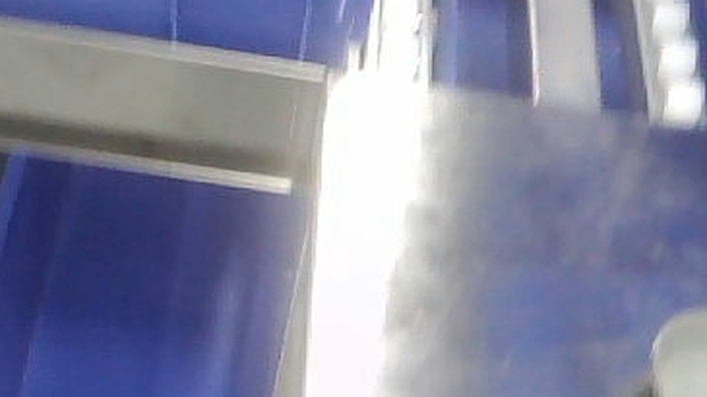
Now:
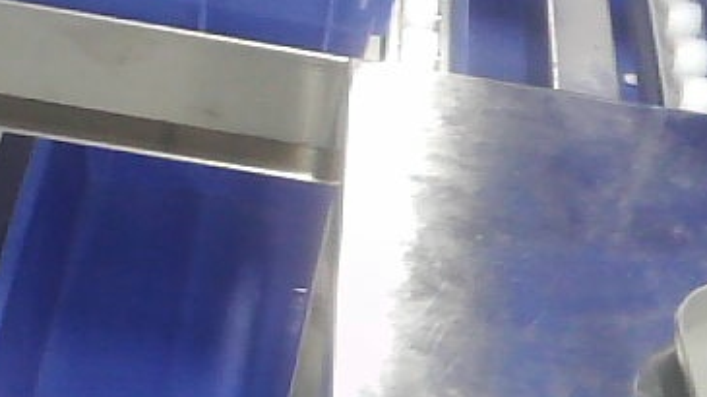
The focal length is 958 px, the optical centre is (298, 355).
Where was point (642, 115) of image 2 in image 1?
[624, 127]
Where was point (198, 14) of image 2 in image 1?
[169, 24]
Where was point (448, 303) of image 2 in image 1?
[423, 334]
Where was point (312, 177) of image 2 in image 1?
[290, 182]
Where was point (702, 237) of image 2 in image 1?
[682, 257]
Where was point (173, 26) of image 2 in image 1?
[144, 36]
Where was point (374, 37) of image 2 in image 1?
[353, 43]
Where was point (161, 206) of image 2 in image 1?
[147, 193]
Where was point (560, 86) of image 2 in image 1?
[542, 96]
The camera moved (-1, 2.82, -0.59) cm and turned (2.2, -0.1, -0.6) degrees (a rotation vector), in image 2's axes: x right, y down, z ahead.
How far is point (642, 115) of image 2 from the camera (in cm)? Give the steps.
Same point in image 1: (624, 127)
Lens distortion: small
Corrected for the turn = (624, 127) rotated by (-2.2, 0.1, 0.6) degrees = (625, 169)
Shift in y = 169 - 115 = 54 px
Pixels from centre = 169 - 355 = -186 px
Depth = (focal length * move down - pixels from centre * move ahead) / shift = (958 * 2.82 - (-186) * (-0.59)) / 54 = (2701.56 - 109.74) / 54 = 2591.82 / 54 = 48.0 cm
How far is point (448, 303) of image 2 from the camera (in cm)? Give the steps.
Same point in image 1: (423, 334)
Lens distortion: small
Corrected for the turn = (423, 334) rotated by (-2.2, 0.1, 0.6) degrees = (425, 372)
Shift in y = 372 - 303 = 69 px
Pixels from centre = 372 - 355 = 17 px
Depth = (focal length * move down - pixels from centre * move ahead) / shift = (958 * 2.82 - 17 * (-0.59)) / 69 = (2701.56 - (-10.03)) / 69 = 2711.59 / 69 = 39.3 cm
